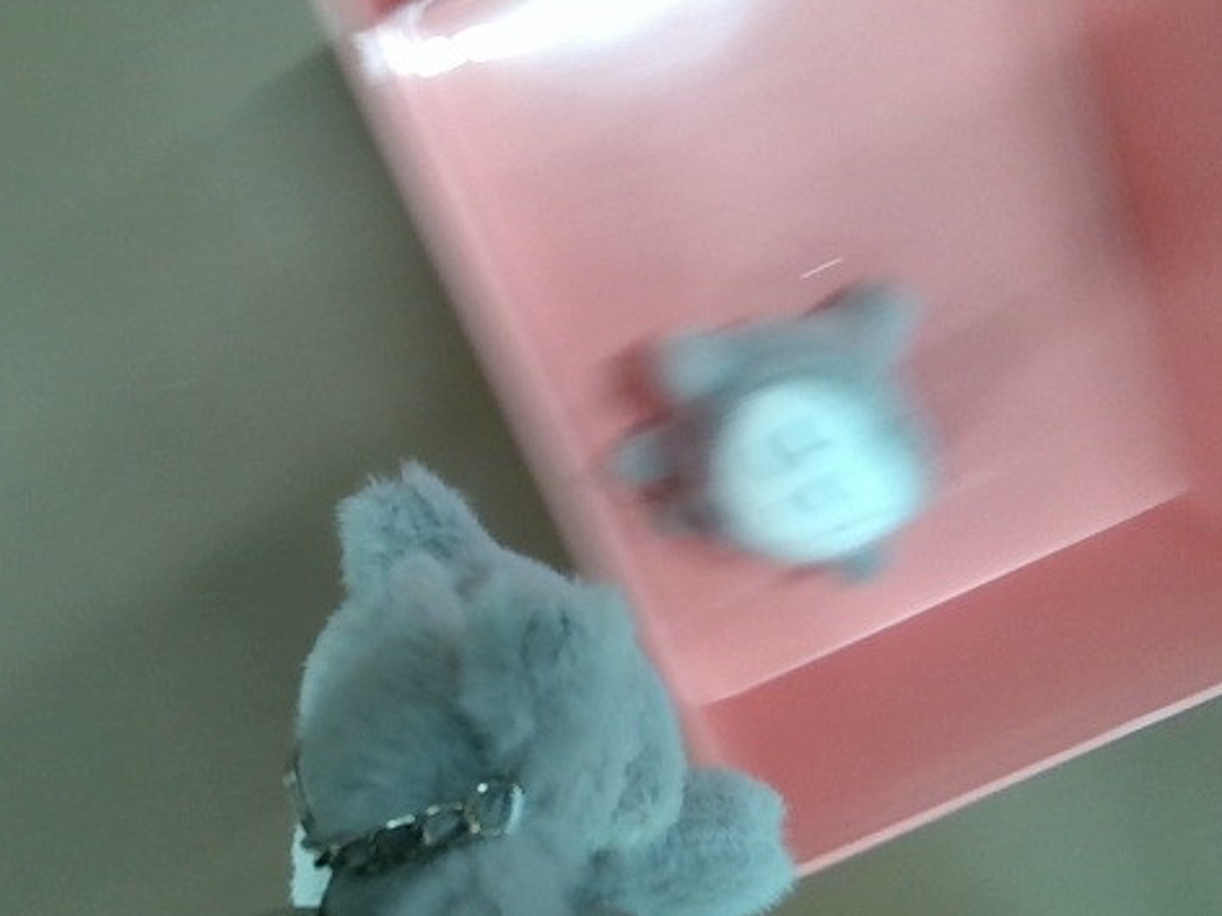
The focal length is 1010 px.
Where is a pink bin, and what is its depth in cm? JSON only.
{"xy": [670, 99], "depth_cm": 34.9}
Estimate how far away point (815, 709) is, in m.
0.401
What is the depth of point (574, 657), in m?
0.164
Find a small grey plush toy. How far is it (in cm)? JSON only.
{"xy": [790, 452], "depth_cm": 32.1}
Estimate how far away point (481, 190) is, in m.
0.354
